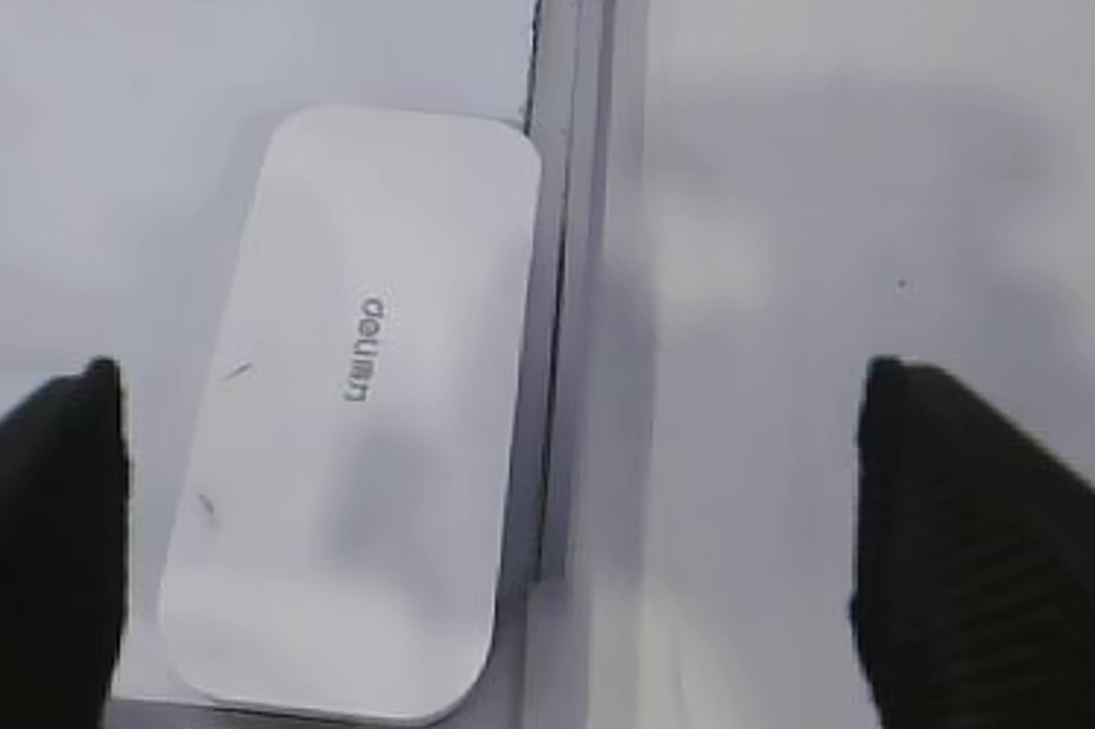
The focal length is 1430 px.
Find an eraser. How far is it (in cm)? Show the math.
Position in the image: (355, 405)
Endpoints: (204, 396), (512, 429)
Span in the image = sqrt((512 - 204)^2 + (429 - 396)^2) = 310 px
Actual span: about 6.0 cm
Distance from the camera = focal length * actual span / span in the image = 1430 * 6.0 / 310 = 27.7 cm
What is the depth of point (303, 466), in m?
0.270
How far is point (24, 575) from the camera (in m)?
0.094
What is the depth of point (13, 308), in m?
0.325
